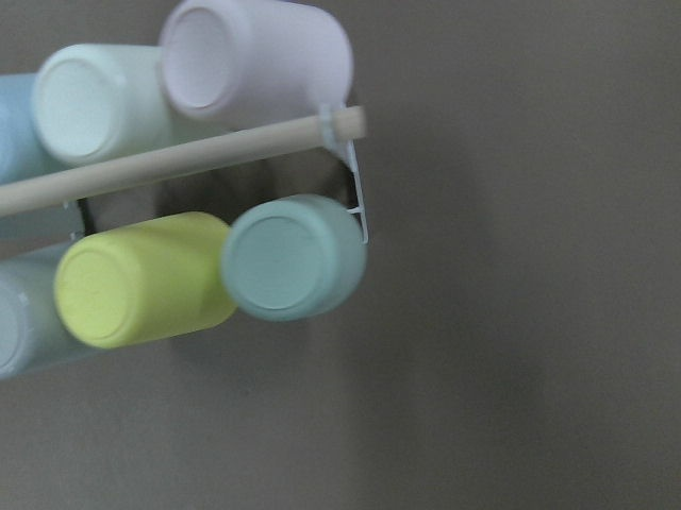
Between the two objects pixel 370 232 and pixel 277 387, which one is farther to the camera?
pixel 277 387

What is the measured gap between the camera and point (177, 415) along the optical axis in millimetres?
393

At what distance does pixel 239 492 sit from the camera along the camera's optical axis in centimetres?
38.6

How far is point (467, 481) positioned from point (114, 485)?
0.284m

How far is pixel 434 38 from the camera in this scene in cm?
33.9

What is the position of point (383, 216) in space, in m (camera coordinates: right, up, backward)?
(0.030, 0.030, -0.353)

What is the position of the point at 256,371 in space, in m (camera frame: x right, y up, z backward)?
(-0.064, -0.087, -0.379)

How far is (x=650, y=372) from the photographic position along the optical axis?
320 millimetres

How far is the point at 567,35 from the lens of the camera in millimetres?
316

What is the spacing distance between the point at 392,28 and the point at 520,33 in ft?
0.281

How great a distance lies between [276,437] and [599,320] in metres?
0.248

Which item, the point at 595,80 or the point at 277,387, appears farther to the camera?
the point at 277,387

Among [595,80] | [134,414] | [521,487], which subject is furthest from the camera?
[134,414]

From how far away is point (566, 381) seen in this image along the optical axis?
0.333 m

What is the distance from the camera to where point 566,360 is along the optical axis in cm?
33.2

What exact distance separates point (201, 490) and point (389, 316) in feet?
0.676

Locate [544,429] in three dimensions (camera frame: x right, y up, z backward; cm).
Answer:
(13.9, -11.8, -33.8)

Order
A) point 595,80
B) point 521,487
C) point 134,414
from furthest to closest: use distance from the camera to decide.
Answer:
point 134,414
point 521,487
point 595,80

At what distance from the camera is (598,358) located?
327 millimetres

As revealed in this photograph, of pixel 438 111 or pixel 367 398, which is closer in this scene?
pixel 438 111

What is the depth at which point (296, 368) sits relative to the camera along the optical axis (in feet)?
1.233

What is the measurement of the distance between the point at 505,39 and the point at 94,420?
1.410ft

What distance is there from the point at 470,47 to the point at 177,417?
351mm
